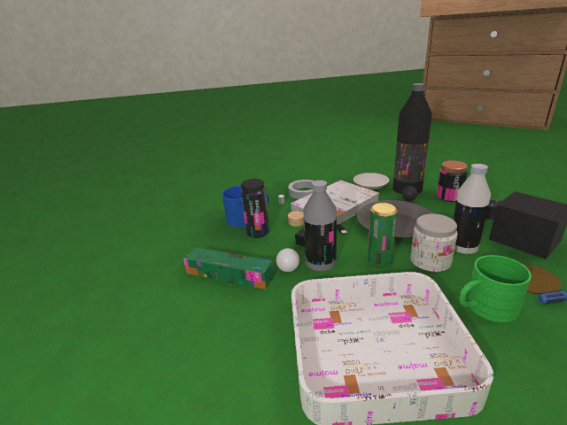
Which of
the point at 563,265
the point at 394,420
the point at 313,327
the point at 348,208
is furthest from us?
the point at 348,208

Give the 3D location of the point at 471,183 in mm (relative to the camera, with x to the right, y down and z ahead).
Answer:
(389, -59, 735)

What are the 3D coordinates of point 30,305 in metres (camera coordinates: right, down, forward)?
(-0.520, 0.192, 0.731)

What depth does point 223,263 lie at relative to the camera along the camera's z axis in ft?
2.46

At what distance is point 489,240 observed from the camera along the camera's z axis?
0.83 meters

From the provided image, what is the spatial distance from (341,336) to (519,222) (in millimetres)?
483

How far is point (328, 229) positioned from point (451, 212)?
0.43 m

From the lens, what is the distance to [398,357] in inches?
22.05

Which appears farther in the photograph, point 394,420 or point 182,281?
point 182,281

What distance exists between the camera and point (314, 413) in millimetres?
468

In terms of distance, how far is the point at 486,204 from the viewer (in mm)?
740

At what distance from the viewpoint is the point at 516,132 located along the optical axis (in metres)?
1.54

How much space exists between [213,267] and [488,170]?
98.3cm

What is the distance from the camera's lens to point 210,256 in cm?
77.6

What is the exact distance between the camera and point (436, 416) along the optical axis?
471mm

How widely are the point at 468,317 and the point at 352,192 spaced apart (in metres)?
0.50

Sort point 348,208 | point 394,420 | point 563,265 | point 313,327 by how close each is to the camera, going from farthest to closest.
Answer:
point 348,208
point 563,265
point 313,327
point 394,420

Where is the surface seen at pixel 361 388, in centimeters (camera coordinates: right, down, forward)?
(11.3, 25.5, 51.7)

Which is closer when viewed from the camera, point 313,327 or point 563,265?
point 313,327

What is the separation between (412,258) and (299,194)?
1.383 ft

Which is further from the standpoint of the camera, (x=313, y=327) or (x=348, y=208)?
(x=348, y=208)

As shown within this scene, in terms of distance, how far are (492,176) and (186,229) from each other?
3.183 ft

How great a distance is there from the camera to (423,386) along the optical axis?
0.51m
